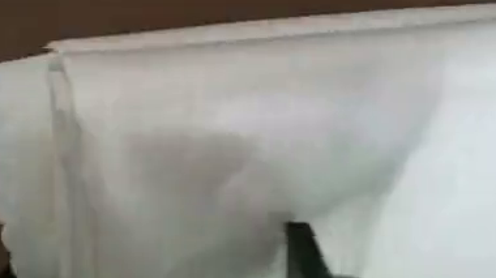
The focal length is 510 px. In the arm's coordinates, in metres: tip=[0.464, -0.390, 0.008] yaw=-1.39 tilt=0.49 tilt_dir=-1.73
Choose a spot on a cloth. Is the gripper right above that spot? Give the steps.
Cloth: pixel (444, 144)
Where the gripper would land: (180, 240)
Gap right in the image ~ 0.077 m
Gap up in the image ~ 0.029 m
Image right, in the arm's axes = (cos(yaw), sin(yaw)) = (cos(-1.39), sin(-1.39)) = (0.180, -0.984)
Image up, in the arm's axes = (-sin(yaw), cos(yaw)) = (0.984, 0.180)
Move = gap right * image right + gap up * image up = 0.077 * (0.180, -0.984) + 0.029 * (0.984, 0.180) = (0.042, -0.071) m
Goal = tip + move = (0.464, -0.390) + (0.042, -0.071) = (0.506, -0.461) m
Distance to move = sqrt(0.042**2 + (-0.071)**2) = 0.082 m
Lined up (within 0.02 m)? 0.082 >= 0.02, so no
